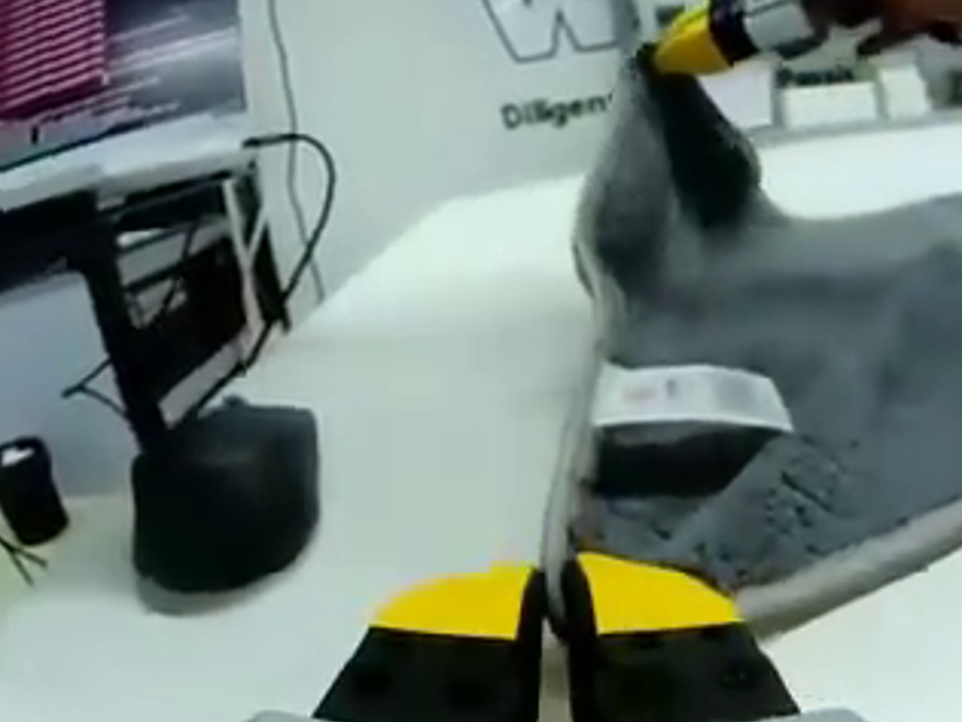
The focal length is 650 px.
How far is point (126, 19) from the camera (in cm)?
34.8
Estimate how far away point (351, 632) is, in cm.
13.0
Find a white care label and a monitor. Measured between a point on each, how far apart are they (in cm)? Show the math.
White care label: pixel (631, 394), depth ≈ 17.5 cm
Monitor: pixel (74, 22), depth ≈ 33.8 cm
Difference across the image ≈ 41.4 cm
Depth difference = 33.8 - 17.5 = 16.3 cm
Total distance = √(difference across the image² + depth difference²) = √(41.4² + 16.3²) = 44.5 cm
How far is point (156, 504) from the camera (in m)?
0.144
